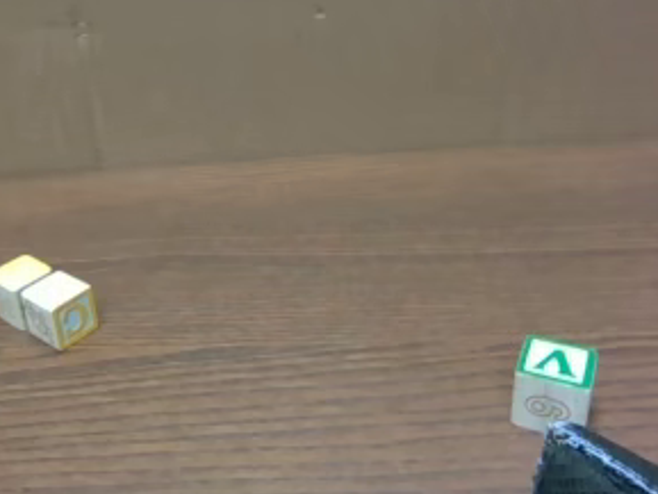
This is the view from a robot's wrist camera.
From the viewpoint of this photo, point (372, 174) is 60.1 centimeters away.
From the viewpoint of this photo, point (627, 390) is 38.6 centimeters away.
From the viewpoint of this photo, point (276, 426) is 36.1 centimeters away.
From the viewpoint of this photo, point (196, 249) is 50.4 centimeters away.
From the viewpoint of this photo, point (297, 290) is 46.1 centimeters away.
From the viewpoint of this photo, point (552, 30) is 59.8 centimeters away.
